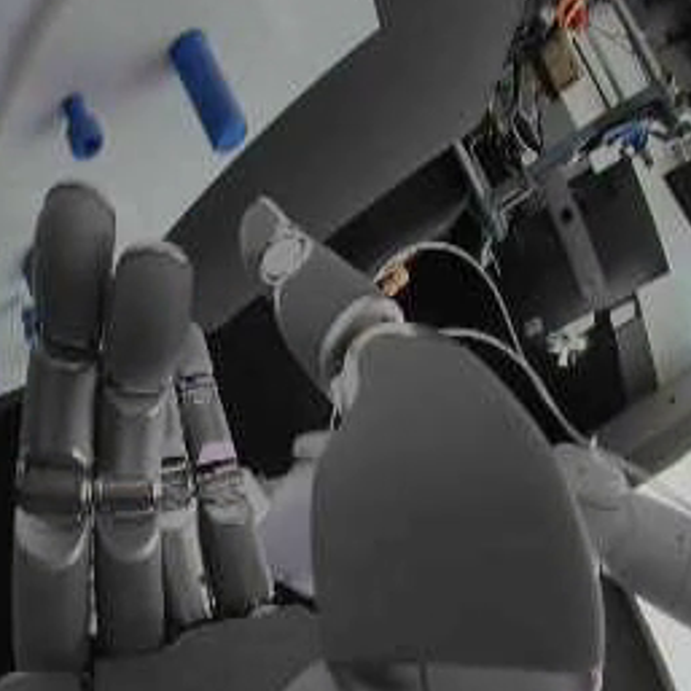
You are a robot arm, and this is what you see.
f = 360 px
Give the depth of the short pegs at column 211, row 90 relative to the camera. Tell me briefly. About 11.5 centimetres from the camera.
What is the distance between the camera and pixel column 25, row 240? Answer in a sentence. The camera is 13.7 centimetres from pixel column 25, row 240.
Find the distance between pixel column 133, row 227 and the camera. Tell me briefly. Roughly 20.8 centimetres from the viewpoint.
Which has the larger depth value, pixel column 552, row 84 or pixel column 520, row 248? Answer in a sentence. Pixel column 520, row 248 is the farther one.
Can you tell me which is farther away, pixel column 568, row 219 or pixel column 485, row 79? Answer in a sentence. Pixel column 568, row 219 lies farther out.
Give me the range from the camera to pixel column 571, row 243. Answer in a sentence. It's roughly 97.0 centimetres from the lens.
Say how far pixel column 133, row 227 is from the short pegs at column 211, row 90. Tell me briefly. About 13.1 centimetres.
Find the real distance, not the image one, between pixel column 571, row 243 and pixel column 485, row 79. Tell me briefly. Close to 78.1 centimetres.
